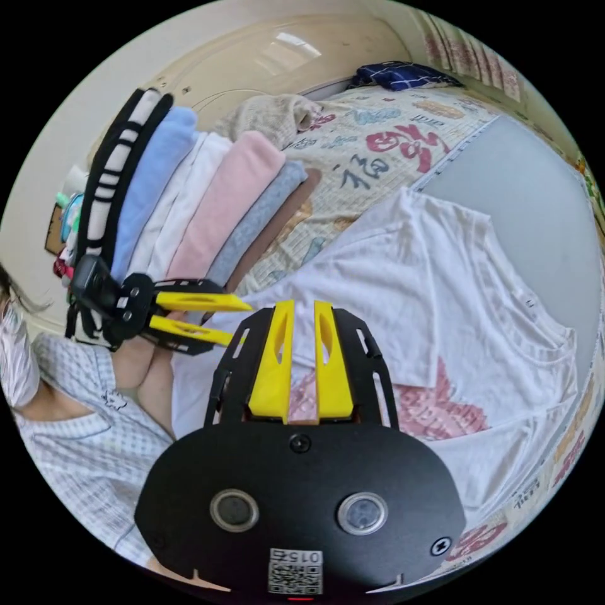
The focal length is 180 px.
Q: Could you work out the distance between the point at 364,281 and the point at 178,265 in centimetres? No need to be exact.
A: 30 cm
Q: how far is the point at 357,323 from the point at 260,169 in real life
I need it in centimetres. No need to be exact.
A: 31 cm
Q: I want to know how far the point at 341,345 is from the point at 423,236. I need it in centimetres. No need to be exact.
A: 23 cm
Q: From where this photo was taken, how far away is the point at 178,265 in centimetres? No need to be exact.
A: 26 cm
Q: As seen in the photo, which lies farther from the camera: the point at 225,242 or the point at 423,236?
A: the point at 225,242
Q: What's the camera's distance to the point at 364,281 in centimetres? No need to be exact.
A: 23 cm
